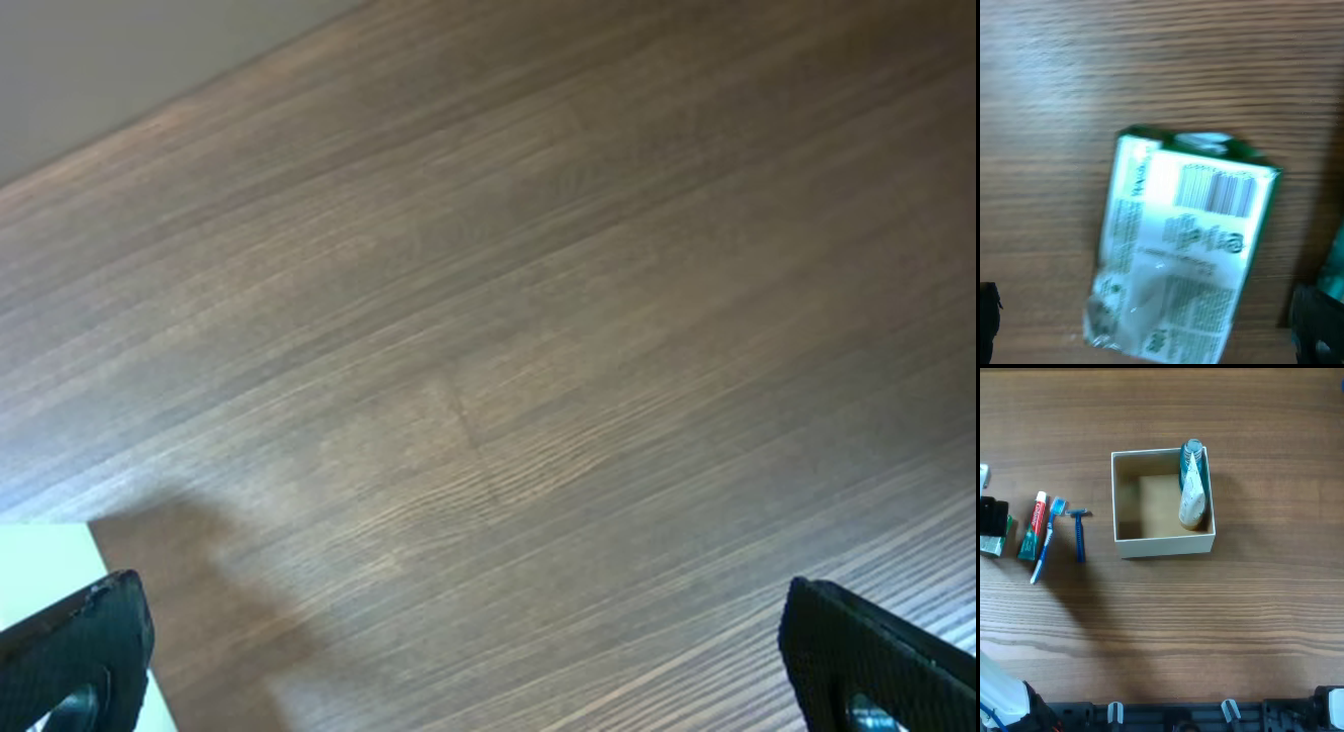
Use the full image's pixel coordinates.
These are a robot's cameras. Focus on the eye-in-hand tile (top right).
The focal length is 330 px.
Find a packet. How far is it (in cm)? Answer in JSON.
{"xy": [1181, 243], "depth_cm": 11.7}
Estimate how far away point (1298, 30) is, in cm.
11.9
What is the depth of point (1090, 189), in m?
0.143
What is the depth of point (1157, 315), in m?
0.126
